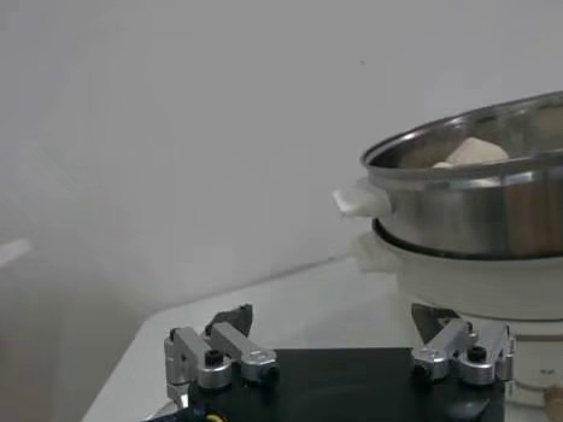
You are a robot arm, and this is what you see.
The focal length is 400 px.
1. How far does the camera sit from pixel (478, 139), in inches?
18.5 in
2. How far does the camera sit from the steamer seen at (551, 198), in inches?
9.5 in
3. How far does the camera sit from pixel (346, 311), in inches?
21.5 in
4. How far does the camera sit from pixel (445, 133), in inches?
18.4 in
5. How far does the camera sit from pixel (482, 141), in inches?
16.9 in
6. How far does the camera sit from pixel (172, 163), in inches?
26.7 in
